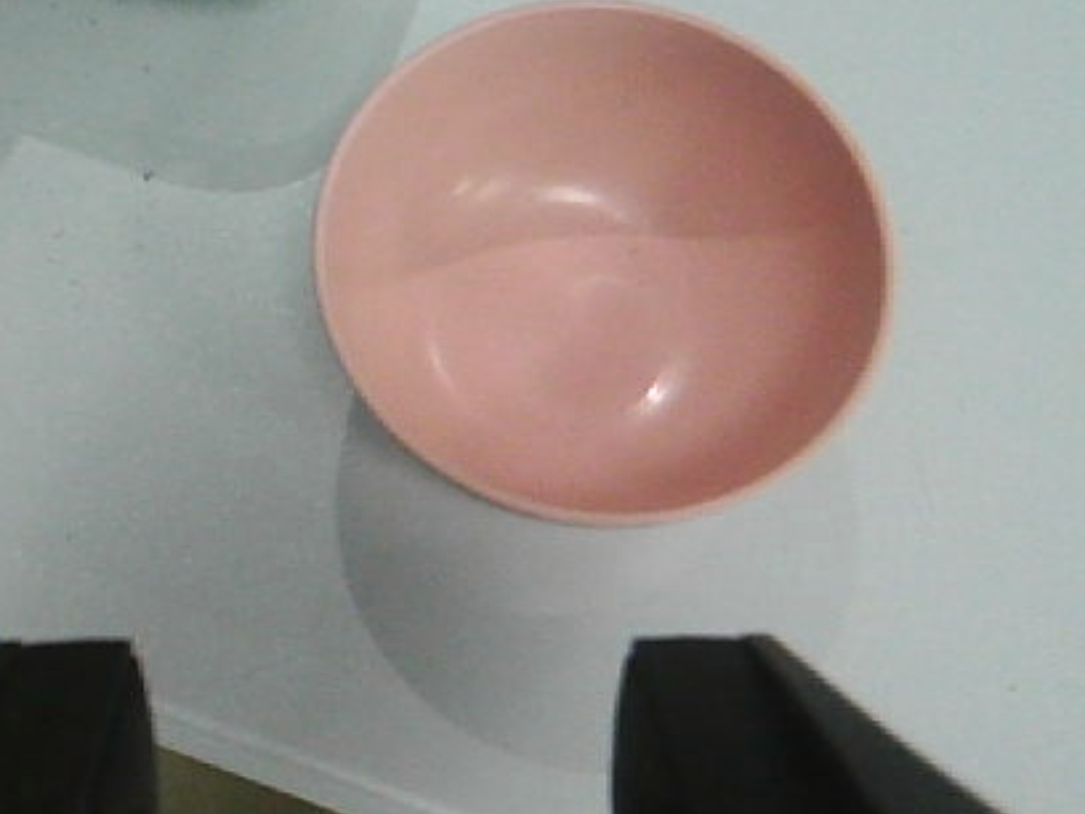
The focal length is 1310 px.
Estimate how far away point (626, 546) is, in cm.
34.5
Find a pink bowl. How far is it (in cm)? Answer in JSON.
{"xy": [602, 235], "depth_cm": 36.1}
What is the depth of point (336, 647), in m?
0.336
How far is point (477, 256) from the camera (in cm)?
35.6
